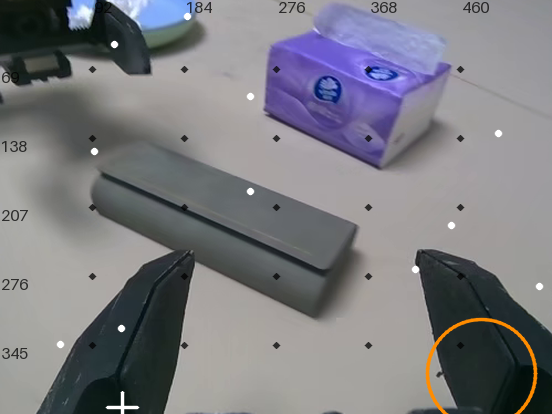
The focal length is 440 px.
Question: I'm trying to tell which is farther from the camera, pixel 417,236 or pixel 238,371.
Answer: That would be pixel 417,236.

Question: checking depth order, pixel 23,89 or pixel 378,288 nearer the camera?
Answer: It's pixel 378,288.

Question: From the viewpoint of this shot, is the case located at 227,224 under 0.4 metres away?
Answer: yes

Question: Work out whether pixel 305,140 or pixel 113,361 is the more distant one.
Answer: The farther one is pixel 305,140.

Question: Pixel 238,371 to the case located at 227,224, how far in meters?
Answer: Somewhere around 0.076 metres.

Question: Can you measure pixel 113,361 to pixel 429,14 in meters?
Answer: Close to 0.760 metres.

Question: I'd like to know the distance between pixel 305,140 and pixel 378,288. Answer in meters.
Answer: It comes to 0.158 metres.

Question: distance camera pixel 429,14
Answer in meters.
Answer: Around 0.705 metres.

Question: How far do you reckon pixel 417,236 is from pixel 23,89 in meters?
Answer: Looks like 0.354 metres.

